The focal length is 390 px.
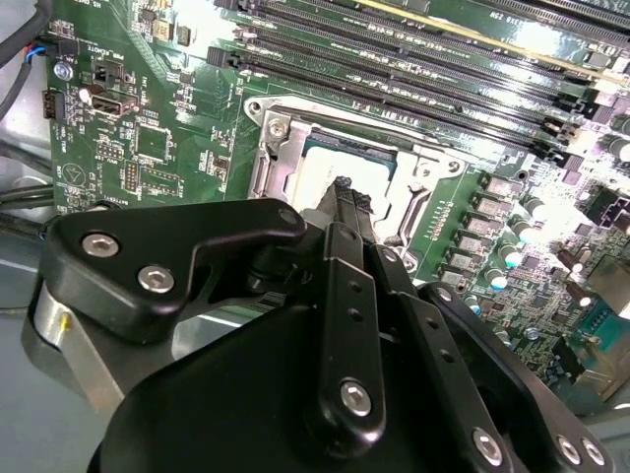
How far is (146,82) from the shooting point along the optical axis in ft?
0.570

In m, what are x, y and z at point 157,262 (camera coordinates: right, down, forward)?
(-0.030, 0.005, 0.075)

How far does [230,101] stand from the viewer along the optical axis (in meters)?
0.175

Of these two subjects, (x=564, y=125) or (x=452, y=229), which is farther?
(x=452, y=229)

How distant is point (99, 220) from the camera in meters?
0.078

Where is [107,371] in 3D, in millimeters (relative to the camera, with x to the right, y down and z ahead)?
(-34, 23, 64)

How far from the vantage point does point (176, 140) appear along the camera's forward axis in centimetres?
18.5

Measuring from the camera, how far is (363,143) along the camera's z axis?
0.174m

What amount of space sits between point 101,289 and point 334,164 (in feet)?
0.412

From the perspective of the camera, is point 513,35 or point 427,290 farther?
point 513,35

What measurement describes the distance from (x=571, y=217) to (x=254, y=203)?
160mm

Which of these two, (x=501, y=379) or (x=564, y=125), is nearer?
(x=501, y=379)

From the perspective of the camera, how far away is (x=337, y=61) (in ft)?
0.527

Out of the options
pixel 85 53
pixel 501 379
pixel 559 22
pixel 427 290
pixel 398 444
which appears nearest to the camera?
pixel 398 444

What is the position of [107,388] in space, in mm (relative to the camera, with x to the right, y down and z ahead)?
(-34, 26, 64)

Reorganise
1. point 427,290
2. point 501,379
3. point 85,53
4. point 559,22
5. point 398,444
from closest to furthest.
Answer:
point 398,444 → point 501,379 → point 427,290 → point 559,22 → point 85,53

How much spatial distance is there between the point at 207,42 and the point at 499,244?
0.166 meters

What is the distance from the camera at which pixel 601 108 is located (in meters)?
0.146

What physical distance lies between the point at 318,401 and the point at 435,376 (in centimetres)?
2.8

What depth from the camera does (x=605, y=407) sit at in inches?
7.77

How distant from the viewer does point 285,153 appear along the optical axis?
6.93 inches

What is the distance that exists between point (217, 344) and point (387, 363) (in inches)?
1.48

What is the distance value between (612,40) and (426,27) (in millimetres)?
69
